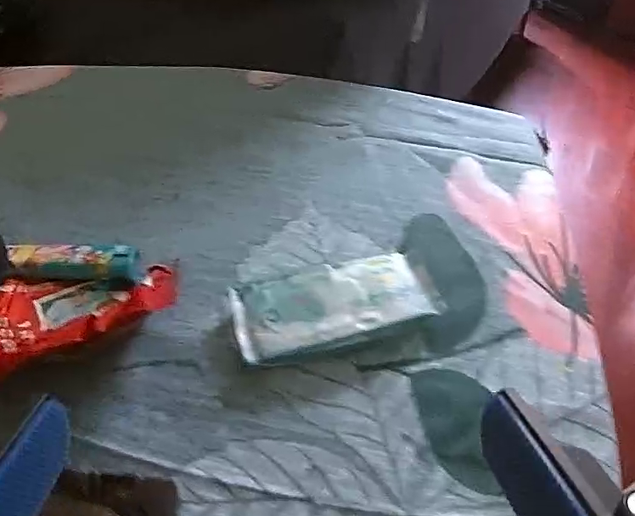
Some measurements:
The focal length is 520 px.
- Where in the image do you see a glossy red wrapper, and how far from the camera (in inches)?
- (53,327), 7.5 inches
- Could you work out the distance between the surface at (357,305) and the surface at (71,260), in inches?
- 5.2 inches
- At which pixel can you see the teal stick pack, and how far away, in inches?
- (77,261), 8.7 inches
